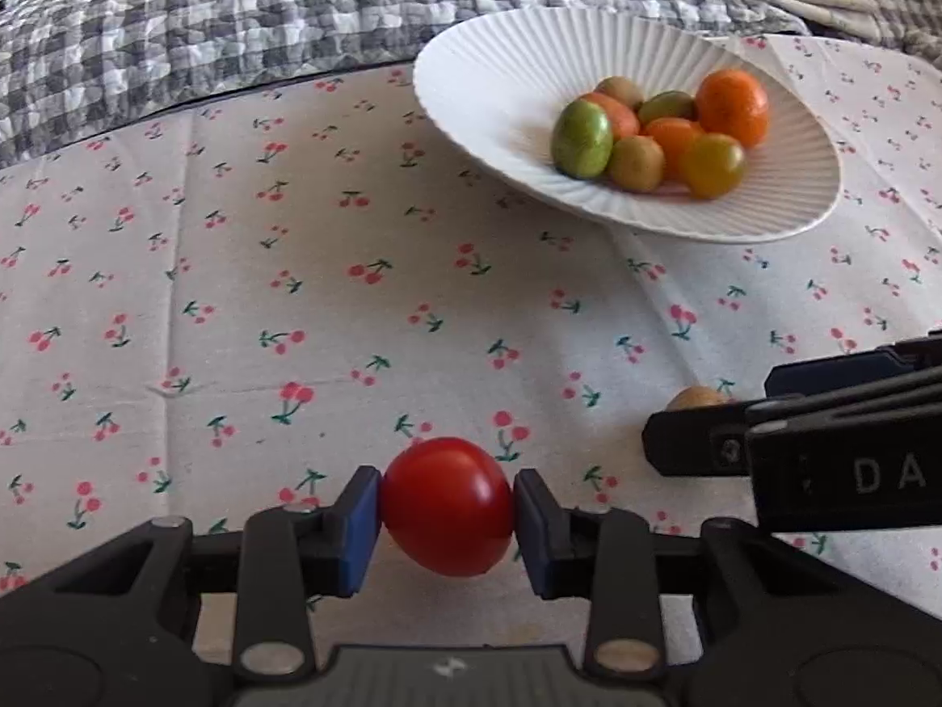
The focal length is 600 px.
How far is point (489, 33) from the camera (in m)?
0.310
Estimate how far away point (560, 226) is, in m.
0.264
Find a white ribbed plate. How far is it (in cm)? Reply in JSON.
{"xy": [494, 78], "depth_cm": 29.7}
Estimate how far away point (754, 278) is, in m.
0.248
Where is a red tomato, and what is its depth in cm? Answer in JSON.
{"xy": [445, 494], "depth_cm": 14.1}
